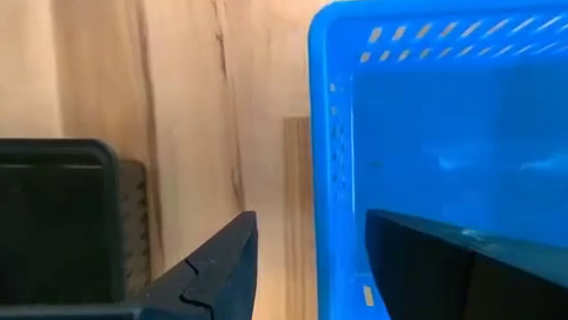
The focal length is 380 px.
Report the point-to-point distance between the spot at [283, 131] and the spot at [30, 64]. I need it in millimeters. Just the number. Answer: 116
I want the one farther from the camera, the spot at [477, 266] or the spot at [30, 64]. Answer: spot at [30, 64]
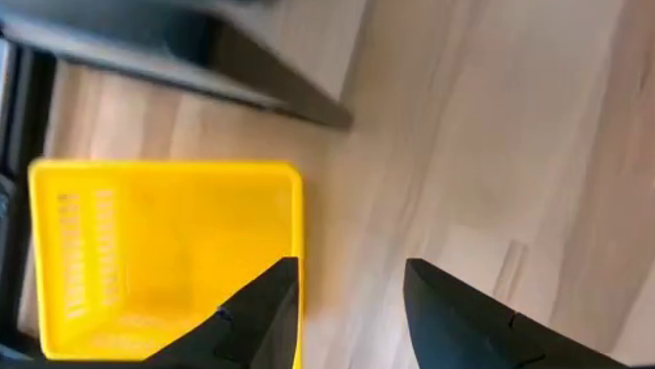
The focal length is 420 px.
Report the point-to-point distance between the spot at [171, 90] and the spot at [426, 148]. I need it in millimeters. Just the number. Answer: 160
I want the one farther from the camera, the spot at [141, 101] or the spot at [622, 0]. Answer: spot at [141, 101]
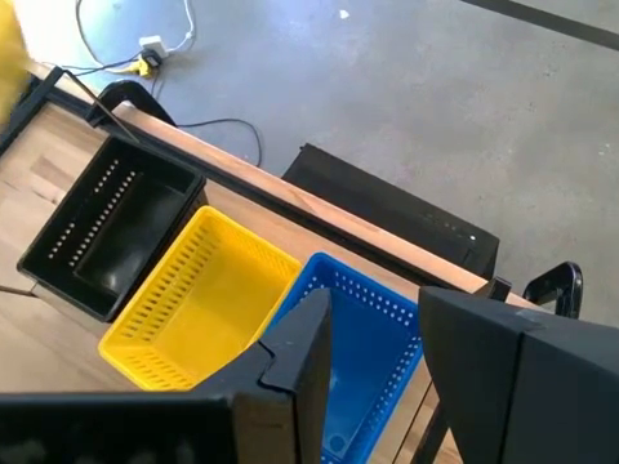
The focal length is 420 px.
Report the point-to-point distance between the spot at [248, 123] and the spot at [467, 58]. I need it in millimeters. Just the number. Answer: 910
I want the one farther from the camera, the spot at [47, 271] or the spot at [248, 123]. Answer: spot at [248, 123]
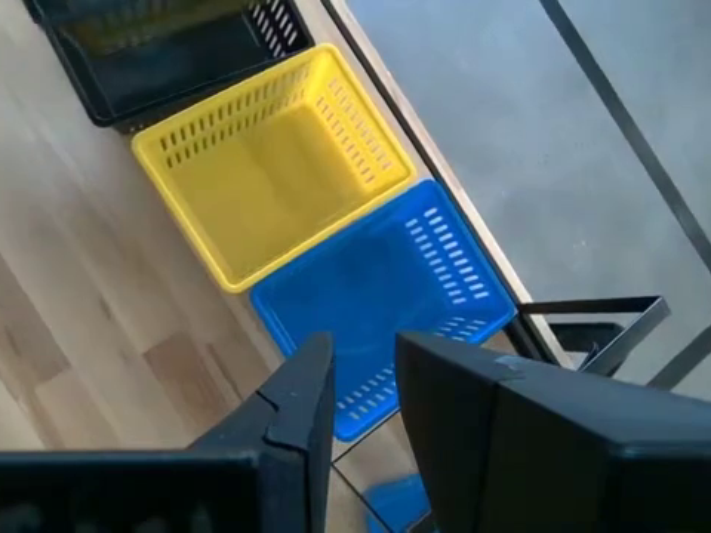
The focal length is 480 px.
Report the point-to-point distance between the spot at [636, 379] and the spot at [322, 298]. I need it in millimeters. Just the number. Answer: 1641
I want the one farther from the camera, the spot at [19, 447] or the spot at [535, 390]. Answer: spot at [19, 447]
